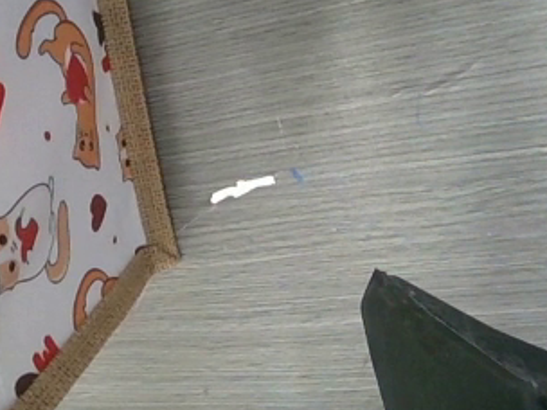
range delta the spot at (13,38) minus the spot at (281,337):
-0.128 metres
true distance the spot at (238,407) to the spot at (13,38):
0.225 metres
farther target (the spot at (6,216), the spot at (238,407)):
The spot at (238,407)
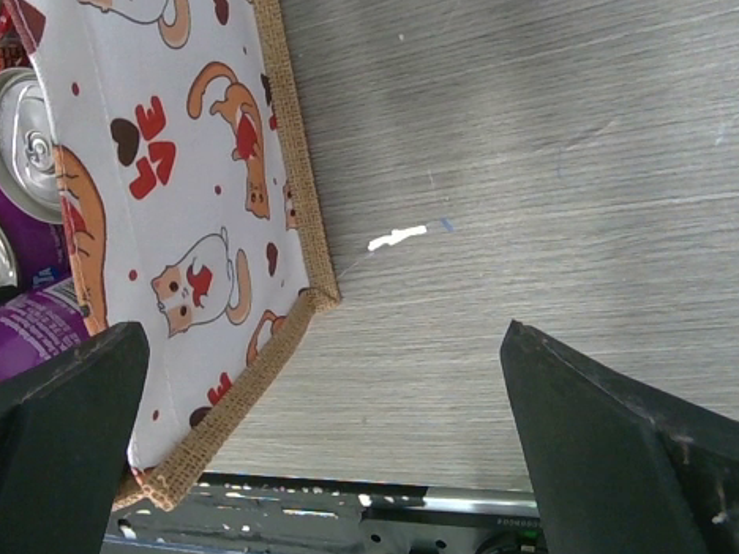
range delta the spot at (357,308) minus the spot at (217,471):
-0.087 metres
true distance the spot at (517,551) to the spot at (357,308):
0.153 metres
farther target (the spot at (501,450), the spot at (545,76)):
The spot at (501,450)
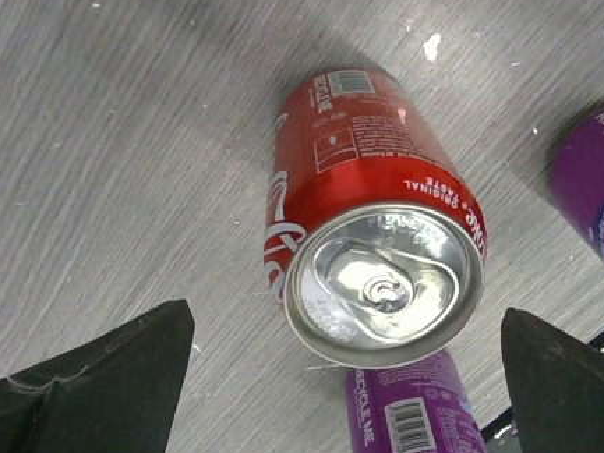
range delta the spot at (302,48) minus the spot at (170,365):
0.090 metres
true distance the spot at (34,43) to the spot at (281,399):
0.219 metres
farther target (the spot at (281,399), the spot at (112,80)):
The spot at (281,399)
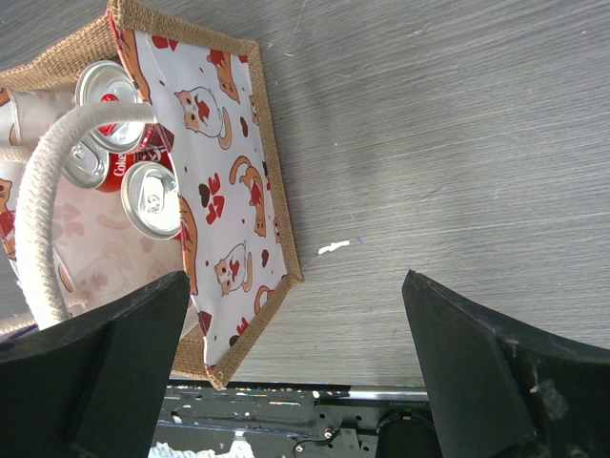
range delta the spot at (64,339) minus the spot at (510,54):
-0.176 metres
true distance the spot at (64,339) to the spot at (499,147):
0.293 metres
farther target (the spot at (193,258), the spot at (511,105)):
The spot at (511,105)
